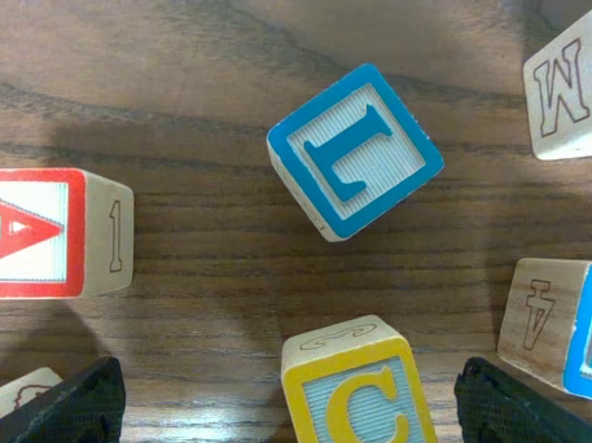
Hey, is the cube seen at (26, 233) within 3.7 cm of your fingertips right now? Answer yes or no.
no
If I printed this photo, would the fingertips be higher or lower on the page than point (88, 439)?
higher
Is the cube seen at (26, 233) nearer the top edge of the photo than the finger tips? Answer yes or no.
yes
